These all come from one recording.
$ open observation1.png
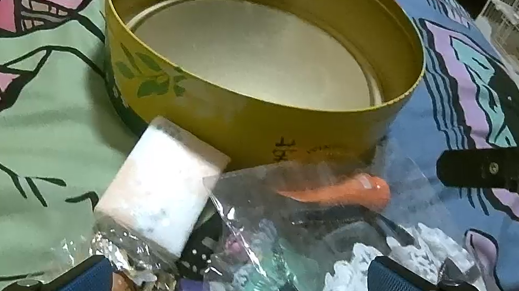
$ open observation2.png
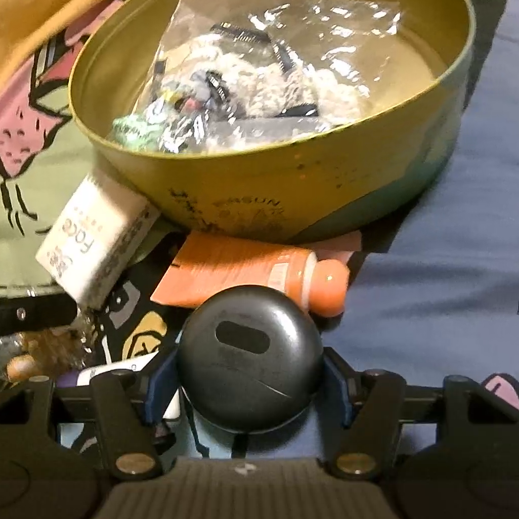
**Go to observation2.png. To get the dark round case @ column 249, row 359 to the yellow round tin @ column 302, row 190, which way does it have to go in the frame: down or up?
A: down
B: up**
B

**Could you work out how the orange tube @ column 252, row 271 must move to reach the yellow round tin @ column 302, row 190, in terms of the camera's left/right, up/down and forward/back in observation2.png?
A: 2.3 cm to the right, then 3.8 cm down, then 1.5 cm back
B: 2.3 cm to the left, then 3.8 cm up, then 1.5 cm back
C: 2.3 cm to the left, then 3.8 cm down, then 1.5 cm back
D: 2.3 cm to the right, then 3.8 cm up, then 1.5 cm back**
D

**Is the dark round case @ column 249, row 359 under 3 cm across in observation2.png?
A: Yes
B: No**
B

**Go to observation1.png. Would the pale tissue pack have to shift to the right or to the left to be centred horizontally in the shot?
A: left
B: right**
B

